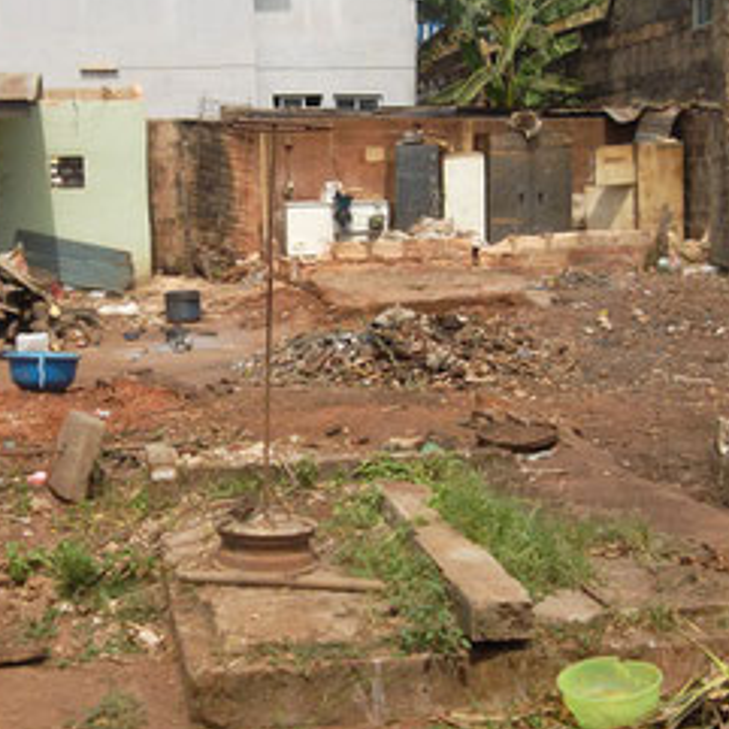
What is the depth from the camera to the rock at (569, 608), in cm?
471.9
